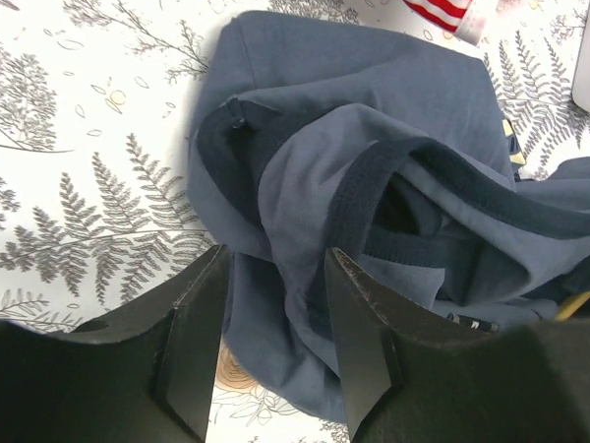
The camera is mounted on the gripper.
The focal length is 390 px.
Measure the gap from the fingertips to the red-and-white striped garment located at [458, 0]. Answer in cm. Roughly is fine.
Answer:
14 cm
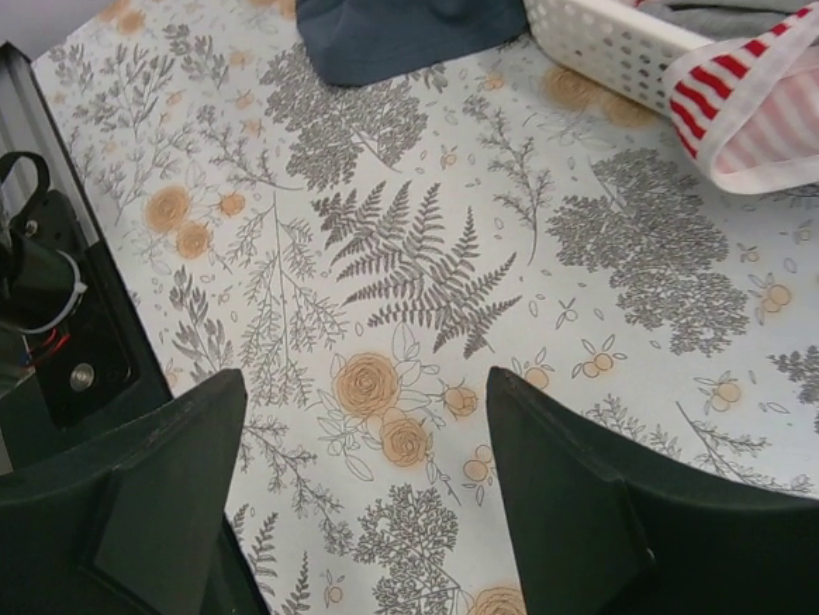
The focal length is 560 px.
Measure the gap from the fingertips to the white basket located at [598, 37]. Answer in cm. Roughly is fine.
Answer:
26 cm
